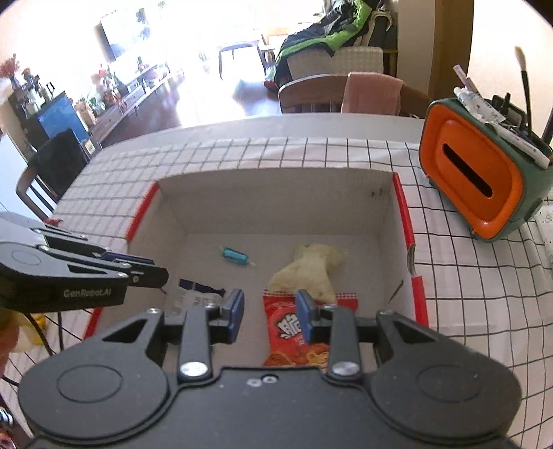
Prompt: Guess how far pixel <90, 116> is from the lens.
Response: Somewhere near 1979 mm.

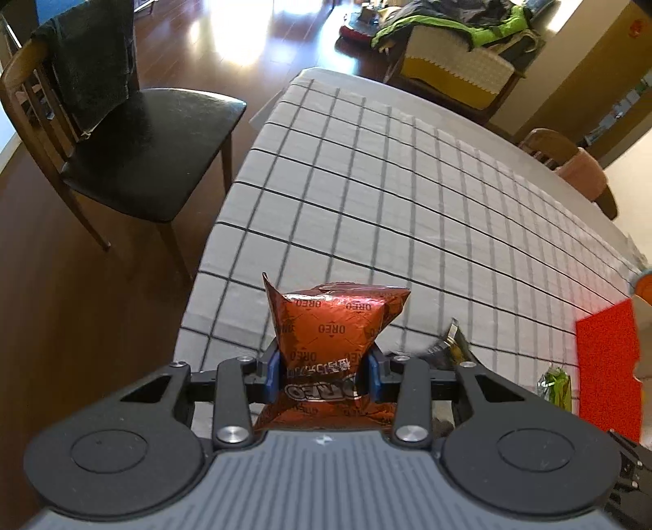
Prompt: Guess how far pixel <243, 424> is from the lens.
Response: Somewhere near 64 mm.

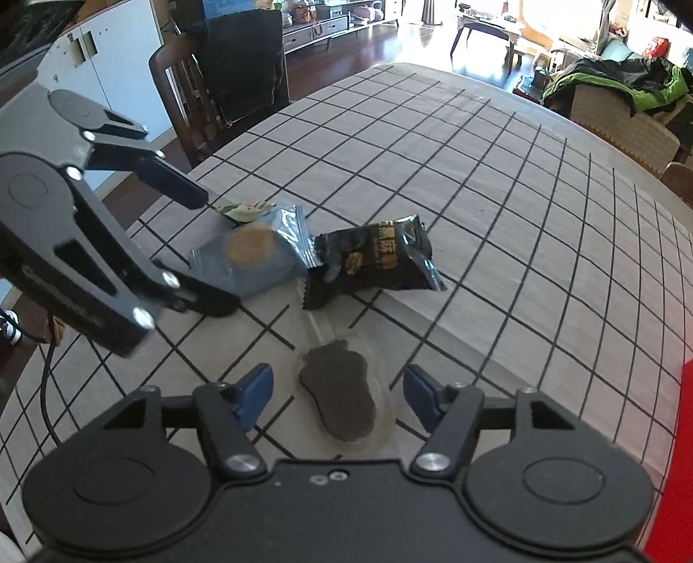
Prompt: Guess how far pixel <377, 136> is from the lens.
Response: Somewhere near 288 mm.

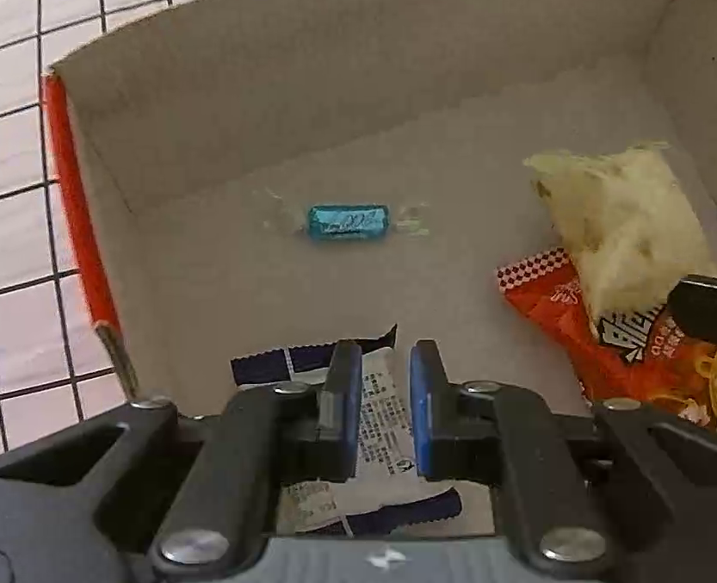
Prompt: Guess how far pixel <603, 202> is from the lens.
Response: Somewhere near 231 mm.

